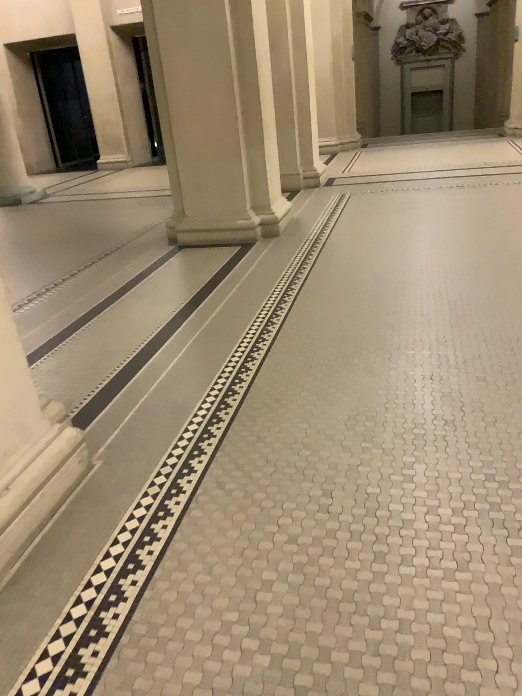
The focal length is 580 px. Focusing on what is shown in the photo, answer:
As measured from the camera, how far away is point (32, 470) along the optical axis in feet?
6.69

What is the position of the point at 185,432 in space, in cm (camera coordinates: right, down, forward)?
(-33, 40, 253)

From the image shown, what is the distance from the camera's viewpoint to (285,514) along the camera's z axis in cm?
198

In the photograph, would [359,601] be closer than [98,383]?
Yes

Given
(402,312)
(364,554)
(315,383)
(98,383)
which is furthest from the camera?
(402,312)

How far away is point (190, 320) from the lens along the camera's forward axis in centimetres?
377

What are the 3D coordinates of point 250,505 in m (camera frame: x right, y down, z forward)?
(-0.03, 0.58, 2.04)

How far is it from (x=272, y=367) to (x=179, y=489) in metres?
1.02

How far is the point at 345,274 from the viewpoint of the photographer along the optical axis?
4250 mm

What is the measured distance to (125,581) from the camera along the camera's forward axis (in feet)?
5.80

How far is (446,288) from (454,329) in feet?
2.18

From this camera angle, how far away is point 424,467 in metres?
2.13

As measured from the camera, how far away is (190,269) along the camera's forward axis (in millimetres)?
4875

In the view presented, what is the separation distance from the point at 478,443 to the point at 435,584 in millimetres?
737

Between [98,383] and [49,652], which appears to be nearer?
[49,652]

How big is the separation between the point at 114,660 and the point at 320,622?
0.56 metres

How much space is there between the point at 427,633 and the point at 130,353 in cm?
230

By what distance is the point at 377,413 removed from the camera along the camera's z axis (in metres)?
2.50

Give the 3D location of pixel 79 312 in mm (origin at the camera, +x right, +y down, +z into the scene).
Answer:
(-1290, -198, 4121)

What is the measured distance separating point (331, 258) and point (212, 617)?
344cm

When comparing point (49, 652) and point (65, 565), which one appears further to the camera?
point (65, 565)

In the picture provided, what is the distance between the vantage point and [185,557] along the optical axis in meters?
1.84

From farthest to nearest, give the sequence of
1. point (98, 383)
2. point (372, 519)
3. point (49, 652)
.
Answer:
point (98, 383)
point (372, 519)
point (49, 652)
